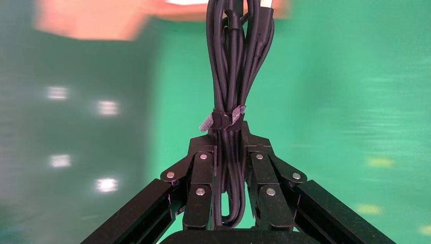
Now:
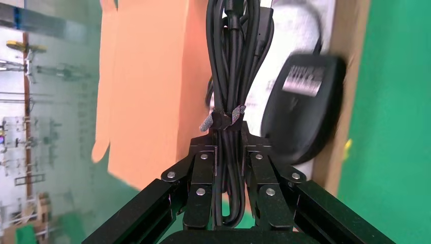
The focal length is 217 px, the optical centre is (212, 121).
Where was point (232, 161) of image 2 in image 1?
moved
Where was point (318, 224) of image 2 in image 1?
on the gripper
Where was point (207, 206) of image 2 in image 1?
on the gripper
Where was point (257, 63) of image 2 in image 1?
on the gripper
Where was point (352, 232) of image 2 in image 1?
on the gripper
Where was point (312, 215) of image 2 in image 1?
on the gripper
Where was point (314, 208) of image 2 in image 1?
on the gripper
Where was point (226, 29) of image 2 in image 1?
moved
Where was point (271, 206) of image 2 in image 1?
on the gripper
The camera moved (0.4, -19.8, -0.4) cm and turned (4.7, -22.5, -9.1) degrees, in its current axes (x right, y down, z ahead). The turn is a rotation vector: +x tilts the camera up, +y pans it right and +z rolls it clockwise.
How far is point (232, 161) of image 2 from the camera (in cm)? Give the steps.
In image 1: it moved, so can't triangulate
Depth ≈ 14.6 cm
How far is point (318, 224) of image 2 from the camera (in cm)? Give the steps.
In image 1: it moves with the camera, so can't triangulate
Depth ≈ 9.0 cm
